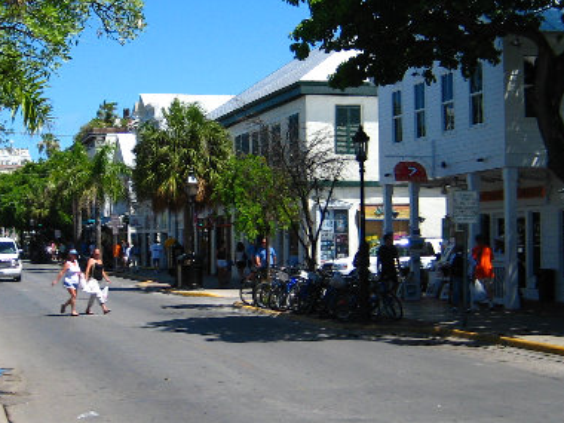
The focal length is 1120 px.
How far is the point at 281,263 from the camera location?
46471 mm

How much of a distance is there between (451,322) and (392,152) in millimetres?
12133

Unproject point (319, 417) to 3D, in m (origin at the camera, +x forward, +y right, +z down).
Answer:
(11.46, 0.38, 2.10)

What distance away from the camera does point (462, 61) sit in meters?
22.3

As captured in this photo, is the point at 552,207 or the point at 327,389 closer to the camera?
the point at 327,389

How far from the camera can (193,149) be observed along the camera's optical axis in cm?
4597

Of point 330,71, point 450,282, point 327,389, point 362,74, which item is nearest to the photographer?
point 327,389

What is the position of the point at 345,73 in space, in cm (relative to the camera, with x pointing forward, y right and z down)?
(2211, 122, -270)

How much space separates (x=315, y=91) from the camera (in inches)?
1683

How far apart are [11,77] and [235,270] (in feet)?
124

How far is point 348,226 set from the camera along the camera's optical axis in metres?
43.4

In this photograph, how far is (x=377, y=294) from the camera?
946 inches

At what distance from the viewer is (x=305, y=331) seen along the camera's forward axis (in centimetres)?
2190

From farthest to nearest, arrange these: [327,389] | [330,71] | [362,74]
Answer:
[330,71] → [362,74] → [327,389]

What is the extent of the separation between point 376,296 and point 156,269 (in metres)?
43.5

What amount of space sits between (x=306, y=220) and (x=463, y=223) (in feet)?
46.9

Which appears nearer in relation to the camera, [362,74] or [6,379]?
[6,379]

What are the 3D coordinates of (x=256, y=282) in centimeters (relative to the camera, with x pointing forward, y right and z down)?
(2924, -68, 186)

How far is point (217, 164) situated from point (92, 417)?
34.8 metres

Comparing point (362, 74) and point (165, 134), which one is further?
point (165, 134)

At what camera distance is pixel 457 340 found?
805 inches

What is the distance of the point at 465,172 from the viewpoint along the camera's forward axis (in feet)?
96.3

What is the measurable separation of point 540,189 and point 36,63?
16.3 meters
